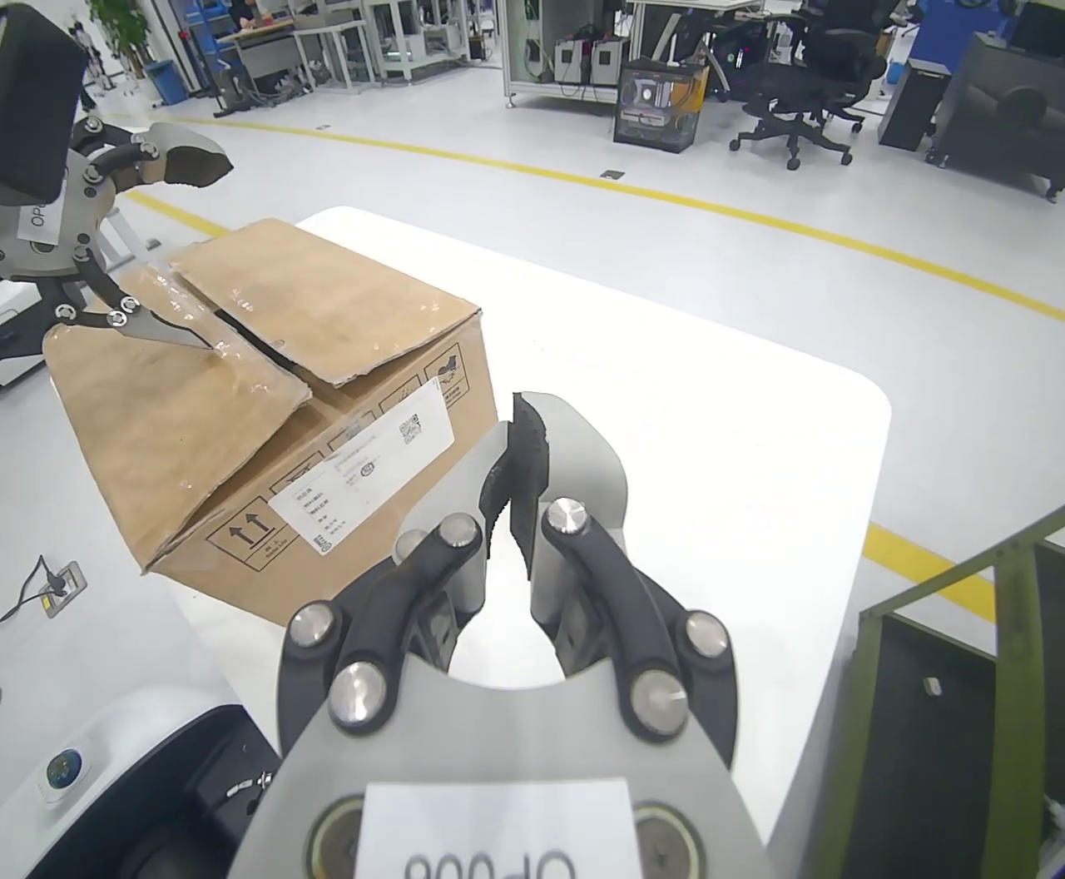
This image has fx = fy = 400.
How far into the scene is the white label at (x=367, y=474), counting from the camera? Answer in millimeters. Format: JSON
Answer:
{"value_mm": 269}
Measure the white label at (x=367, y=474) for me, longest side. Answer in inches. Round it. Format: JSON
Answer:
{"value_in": 5}
